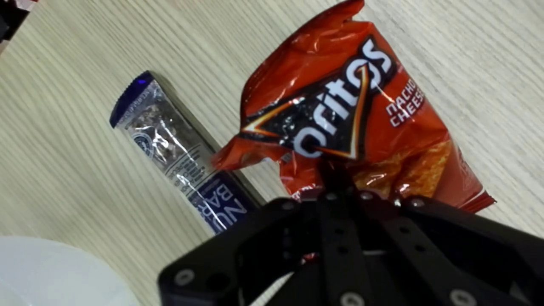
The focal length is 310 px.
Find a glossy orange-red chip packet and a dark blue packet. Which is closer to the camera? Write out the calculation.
Glossy orange-red chip packet: pixel (337, 106), depth ≈ 14.3 cm
Dark blue packet: pixel (146, 115), depth ≈ 20.8 cm
Compare the depths: 14.3 < 20.8
Answer: glossy orange-red chip packet
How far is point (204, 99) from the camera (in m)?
0.215
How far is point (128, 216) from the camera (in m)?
0.240
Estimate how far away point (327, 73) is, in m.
0.143
